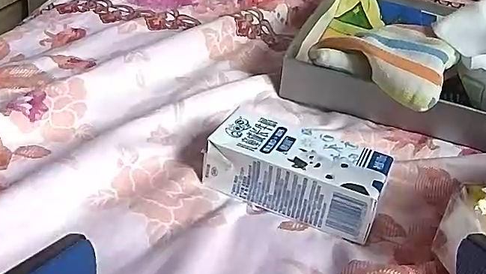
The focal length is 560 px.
Prompt: The white milk carton — how long is it? Roughly is fine.
Response: 11 centimeters.

Prompt: camera to the white milk carton distance pls
Roughly is fine.
Response: 33 centimeters.

